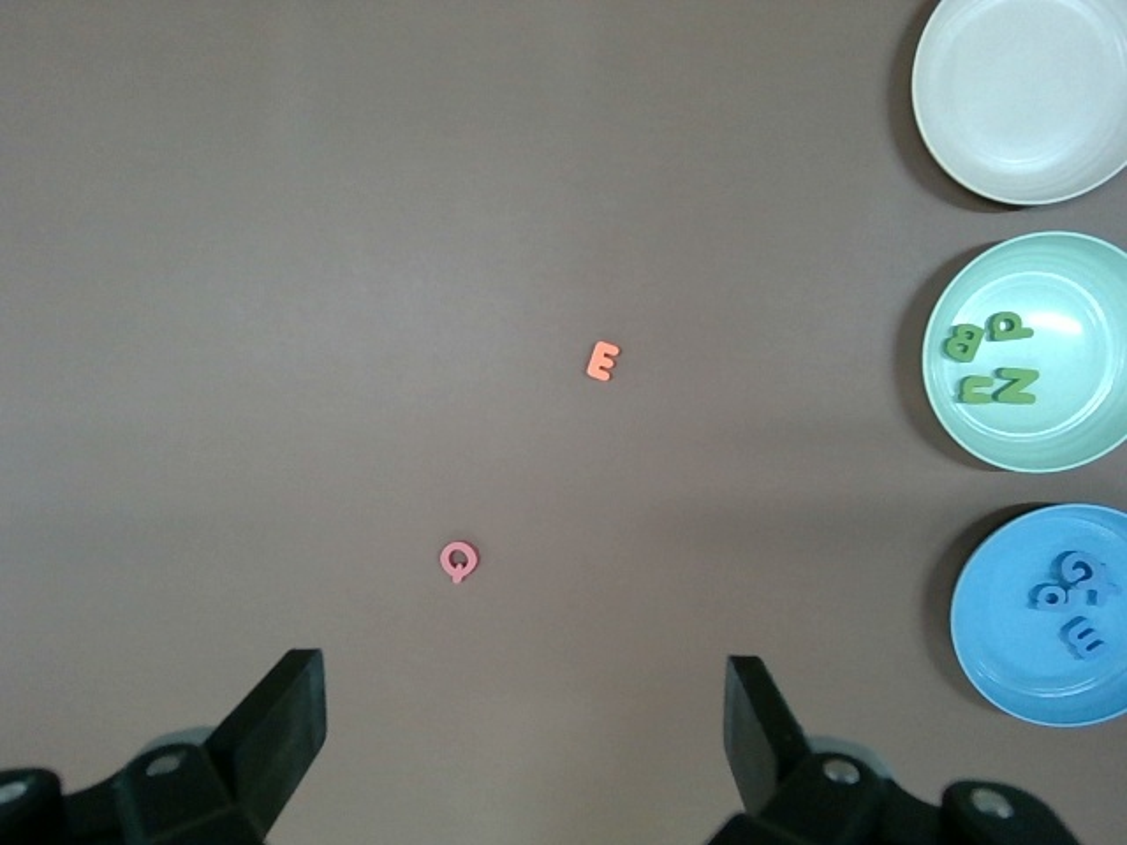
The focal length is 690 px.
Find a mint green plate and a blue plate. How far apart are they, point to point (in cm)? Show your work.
Mint green plate: at (1027, 330), depth ≈ 57.4 cm
Blue plate: at (1039, 608), depth ≈ 59.8 cm
Gap across the image ≈ 24.4 cm
Depth gap = 59.8 − 57.4 = 2.4 cm
Distance = √(gap across the image² + depth gap²) = √(24.4² + 2.4²) = 24.5 cm
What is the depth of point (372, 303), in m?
0.61
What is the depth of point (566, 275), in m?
0.60
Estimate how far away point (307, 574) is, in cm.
63.7
